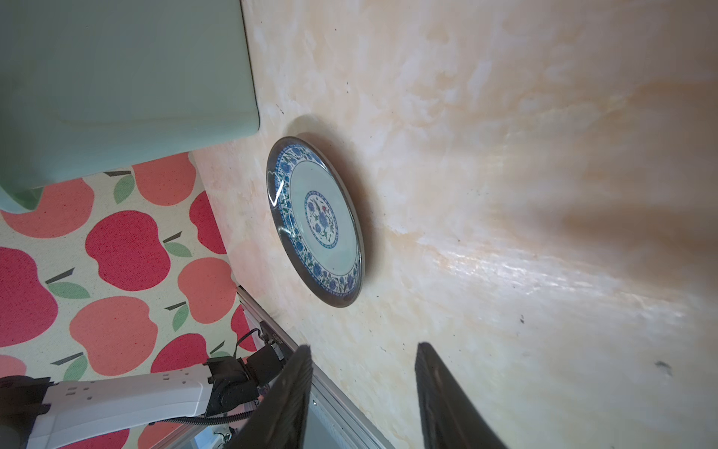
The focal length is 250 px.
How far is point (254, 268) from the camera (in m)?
0.515
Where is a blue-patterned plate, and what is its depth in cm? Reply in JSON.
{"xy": [310, 201], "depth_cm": 24.2}
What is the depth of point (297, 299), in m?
0.368
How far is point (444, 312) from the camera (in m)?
0.161
